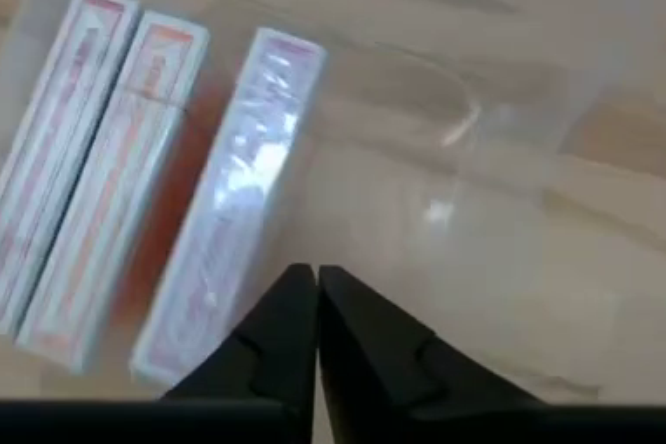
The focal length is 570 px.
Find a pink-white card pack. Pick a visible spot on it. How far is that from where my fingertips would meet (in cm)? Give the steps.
Where the fingertips would meet: at (320, 288), depth: about 10.9 cm
Pink-white card pack: at (203, 282), depth: about 13.7 cm
Forward = object depth - fingertip depth = 13.7 - 10.9 = 2.8 cm
Right of the fingertips: about -2.6 cm
Down from the fingertips: about 0.4 cm
Total distance = sqrt(forward^2 + right^2 + down^2) = sqrt(2.8^2 + (-2.6)^2 + 0.4^2) = 3.8 cm
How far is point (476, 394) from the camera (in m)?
0.06
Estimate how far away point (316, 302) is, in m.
0.09
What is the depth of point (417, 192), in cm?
20.7
